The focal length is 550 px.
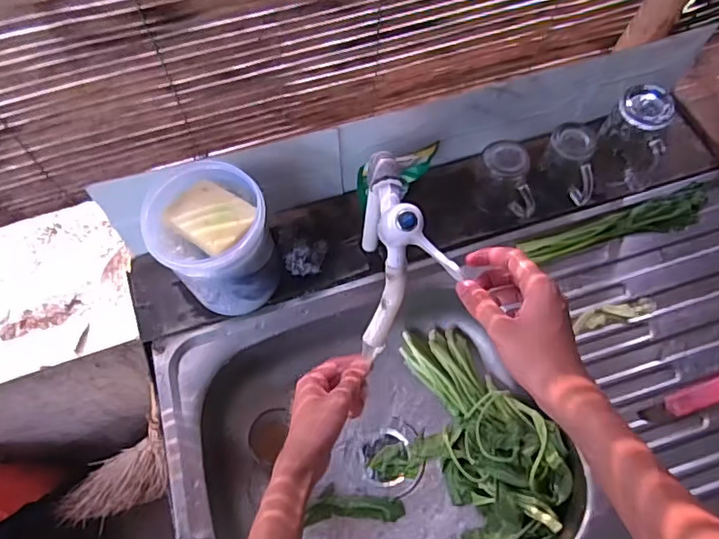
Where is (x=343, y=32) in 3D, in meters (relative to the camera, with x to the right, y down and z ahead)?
(-0.020, -0.297, 0.684)

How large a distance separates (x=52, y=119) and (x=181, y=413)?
398 millimetres

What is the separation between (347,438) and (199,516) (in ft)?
0.748

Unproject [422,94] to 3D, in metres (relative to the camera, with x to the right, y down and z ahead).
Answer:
(0.097, -0.269, 0.841)

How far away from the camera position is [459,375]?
785mm

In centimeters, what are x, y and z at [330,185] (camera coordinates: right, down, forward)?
(-4.1, -11.9, 77.6)

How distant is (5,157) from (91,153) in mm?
102

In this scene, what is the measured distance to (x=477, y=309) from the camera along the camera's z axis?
458 mm

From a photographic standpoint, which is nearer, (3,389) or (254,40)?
(254,40)

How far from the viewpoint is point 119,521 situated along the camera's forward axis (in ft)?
4.484

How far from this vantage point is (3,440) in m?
1.113

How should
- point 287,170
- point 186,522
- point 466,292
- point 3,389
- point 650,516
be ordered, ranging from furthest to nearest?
point 3,389 > point 287,170 > point 186,522 > point 466,292 > point 650,516

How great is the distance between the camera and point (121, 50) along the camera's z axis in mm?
616

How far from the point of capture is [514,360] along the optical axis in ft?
1.398

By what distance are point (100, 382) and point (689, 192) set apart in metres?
1.078

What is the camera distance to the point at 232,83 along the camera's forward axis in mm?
705

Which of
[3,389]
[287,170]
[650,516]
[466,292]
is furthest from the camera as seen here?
[3,389]

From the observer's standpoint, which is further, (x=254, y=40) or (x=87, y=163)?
(x=87, y=163)

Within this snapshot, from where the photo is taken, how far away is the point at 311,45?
0.688 meters

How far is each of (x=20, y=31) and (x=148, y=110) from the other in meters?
0.170

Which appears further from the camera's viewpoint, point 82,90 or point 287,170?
point 287,170

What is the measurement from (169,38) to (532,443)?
2.105 feet

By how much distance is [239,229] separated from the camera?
0.603 m
